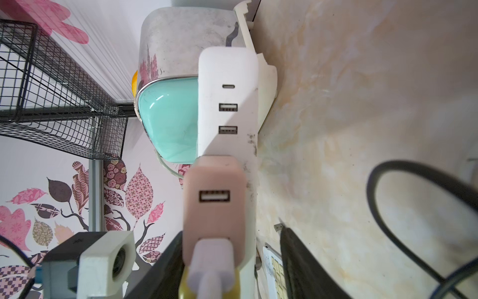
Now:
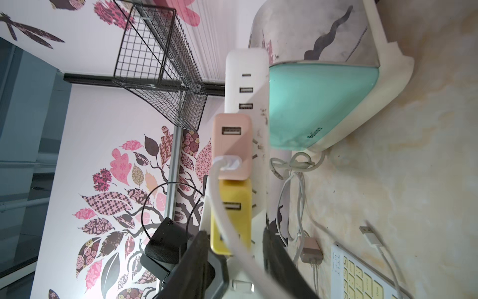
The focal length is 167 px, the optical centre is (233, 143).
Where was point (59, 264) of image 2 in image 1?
out of view
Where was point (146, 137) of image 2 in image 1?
[51, 181]
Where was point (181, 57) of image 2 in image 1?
[79, 79]
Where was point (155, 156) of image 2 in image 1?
[67, 202]
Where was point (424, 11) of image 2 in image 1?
[278, 26]
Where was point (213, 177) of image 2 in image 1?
moved
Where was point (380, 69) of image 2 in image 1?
hidden
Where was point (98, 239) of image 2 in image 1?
out of view
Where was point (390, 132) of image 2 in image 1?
[278, 132]
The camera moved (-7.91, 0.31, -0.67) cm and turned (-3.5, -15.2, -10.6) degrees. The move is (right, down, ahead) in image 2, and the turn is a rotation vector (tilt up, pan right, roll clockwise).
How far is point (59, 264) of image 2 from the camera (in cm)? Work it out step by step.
Same point in image 1: out of view, so can't triangulate
Estimated depth ≈ 62.7 cm
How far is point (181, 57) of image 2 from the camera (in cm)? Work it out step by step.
Same point in image 1: (79, 79)
Lens distortion: small, but non-square pixels can throw off triangulation
Estimated depth ≈ 49.9 cm
